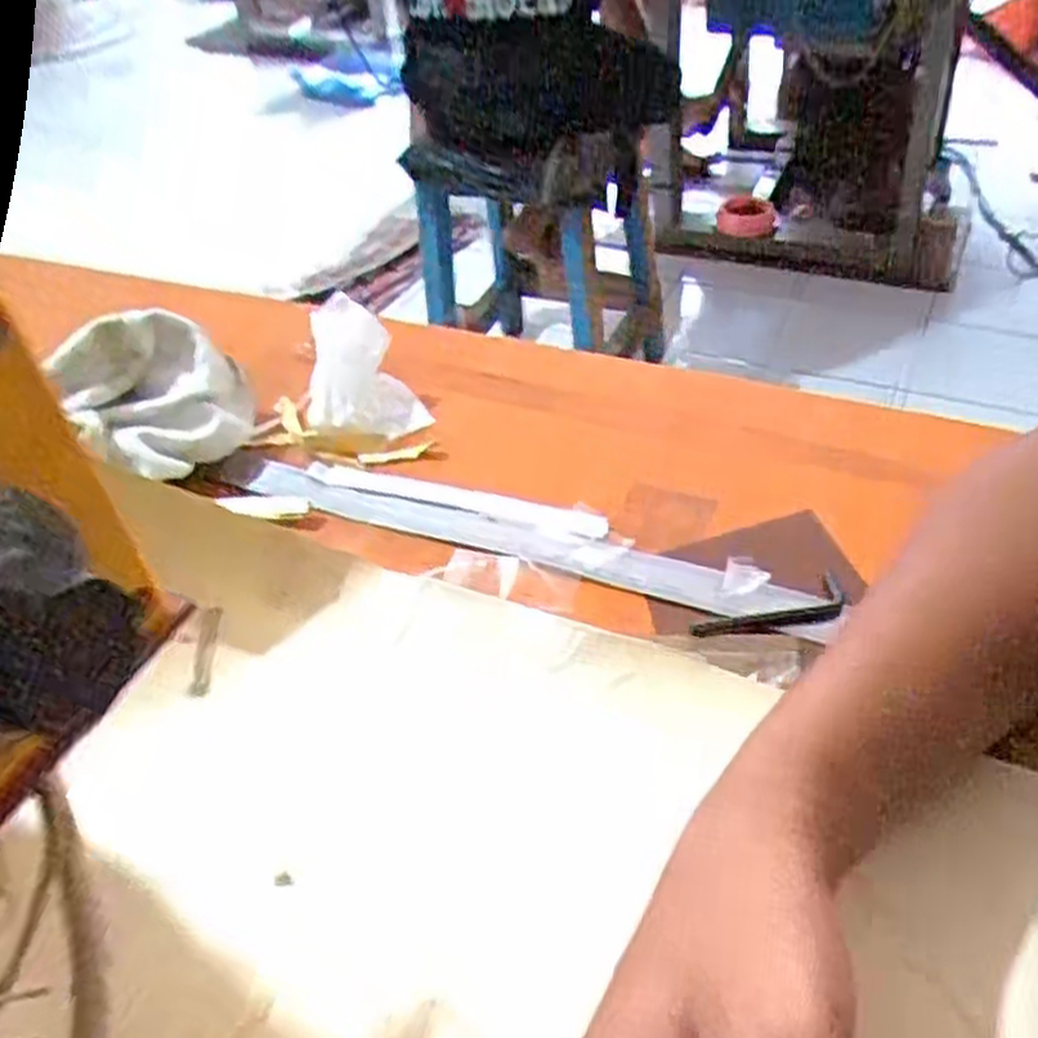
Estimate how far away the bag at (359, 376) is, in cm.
54.0
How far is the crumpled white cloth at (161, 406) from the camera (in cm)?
49.9
